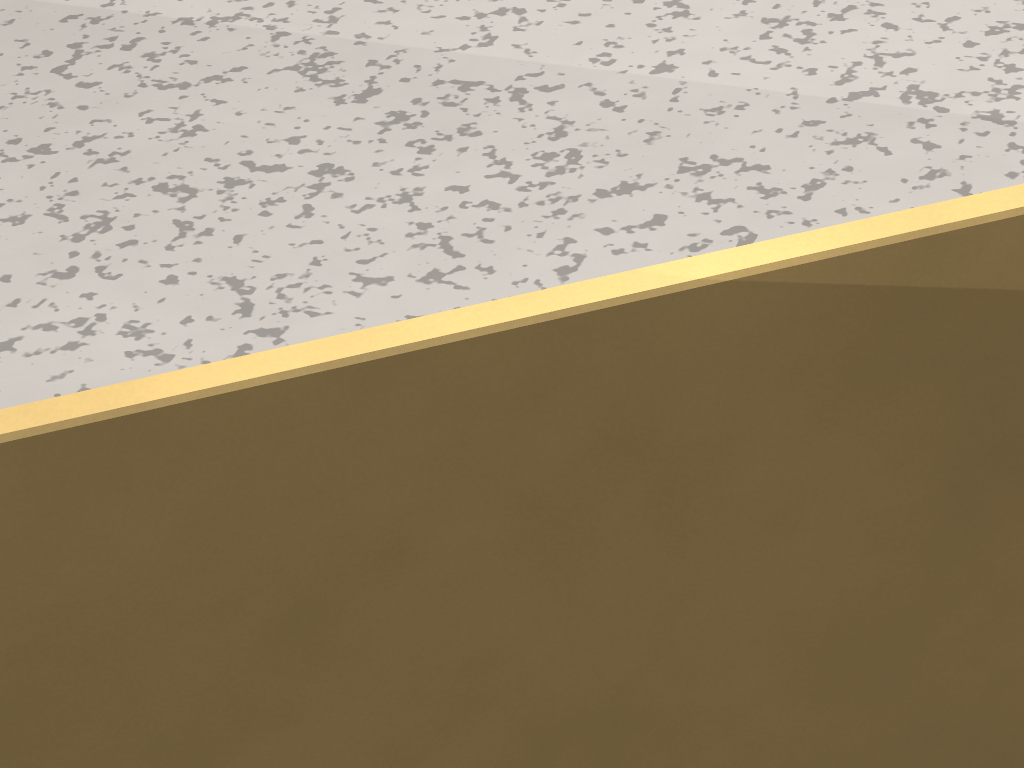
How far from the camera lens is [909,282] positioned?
1.629 ft

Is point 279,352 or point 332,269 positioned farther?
point 332,269

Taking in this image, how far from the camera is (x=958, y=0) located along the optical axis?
1103 mm

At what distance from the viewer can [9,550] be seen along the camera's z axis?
0.47 metres

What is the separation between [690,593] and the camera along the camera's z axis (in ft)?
1.75

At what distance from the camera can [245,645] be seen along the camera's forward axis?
502mm

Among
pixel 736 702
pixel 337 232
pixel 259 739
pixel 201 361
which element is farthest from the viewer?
pixel 337 232

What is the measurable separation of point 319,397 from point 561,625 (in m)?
0.09

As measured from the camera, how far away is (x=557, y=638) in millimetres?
529

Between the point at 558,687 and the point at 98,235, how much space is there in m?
0.48

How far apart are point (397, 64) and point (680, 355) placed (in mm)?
616

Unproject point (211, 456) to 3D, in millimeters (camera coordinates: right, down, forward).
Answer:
(-51, 12, 468)

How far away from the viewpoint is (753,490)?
52.0 centimetres

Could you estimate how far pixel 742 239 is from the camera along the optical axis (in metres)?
0.94

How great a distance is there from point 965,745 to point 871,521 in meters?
0.08

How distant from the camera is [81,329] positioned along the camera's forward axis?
36.05 inches

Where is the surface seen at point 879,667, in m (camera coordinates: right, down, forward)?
(0.076, 0.059, 0.568)

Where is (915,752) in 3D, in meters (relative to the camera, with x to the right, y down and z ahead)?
(0.087, 0.079, 0.592)

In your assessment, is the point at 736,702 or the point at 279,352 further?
the point at 736,702

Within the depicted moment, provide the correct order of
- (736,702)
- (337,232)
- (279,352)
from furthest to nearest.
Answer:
(337,232) → (736,702) → (279,352)

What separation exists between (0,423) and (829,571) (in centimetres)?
17.5

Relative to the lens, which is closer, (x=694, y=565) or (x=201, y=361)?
(x=694, y=565)

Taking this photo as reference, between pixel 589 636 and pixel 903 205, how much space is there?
0.45 metres
